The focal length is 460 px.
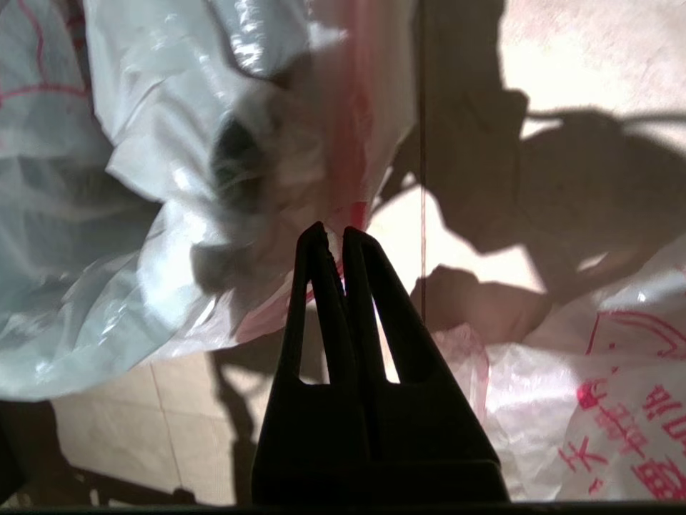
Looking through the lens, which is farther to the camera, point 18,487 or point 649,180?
point 18,487

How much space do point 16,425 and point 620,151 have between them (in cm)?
80.1

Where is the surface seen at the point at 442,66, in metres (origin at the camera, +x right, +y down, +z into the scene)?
(0.069, -0.134, 0.327)

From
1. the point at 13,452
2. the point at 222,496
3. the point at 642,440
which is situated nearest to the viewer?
the point at 642,440

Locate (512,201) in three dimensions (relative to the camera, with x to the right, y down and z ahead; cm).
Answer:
(12.4, -4.2, 35.0)

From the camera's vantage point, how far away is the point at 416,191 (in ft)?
1.20

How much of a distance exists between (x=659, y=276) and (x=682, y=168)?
7.4cm

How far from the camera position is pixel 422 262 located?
1.268 feet

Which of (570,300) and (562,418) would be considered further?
(570,300)

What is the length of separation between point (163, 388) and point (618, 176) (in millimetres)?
483

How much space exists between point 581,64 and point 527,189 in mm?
86

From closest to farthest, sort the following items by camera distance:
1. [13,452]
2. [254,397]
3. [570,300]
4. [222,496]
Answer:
[570,300] → [254,397] → [222,496] → [13,452]

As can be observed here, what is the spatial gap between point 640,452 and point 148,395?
47.7 centimetres

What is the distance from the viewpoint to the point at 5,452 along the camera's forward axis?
25.28 inches

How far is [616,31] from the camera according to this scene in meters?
0.30

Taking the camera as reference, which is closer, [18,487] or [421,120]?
[421,120]

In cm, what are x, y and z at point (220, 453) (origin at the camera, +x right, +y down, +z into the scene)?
(-14.6, 23.1, 52.7)

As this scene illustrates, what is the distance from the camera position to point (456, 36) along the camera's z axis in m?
0.32

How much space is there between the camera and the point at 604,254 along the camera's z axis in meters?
0.35

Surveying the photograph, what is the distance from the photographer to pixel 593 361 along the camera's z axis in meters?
0.30

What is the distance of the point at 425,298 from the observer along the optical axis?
397mm

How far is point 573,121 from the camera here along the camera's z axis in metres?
0.32

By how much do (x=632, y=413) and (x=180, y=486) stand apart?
0.53 m
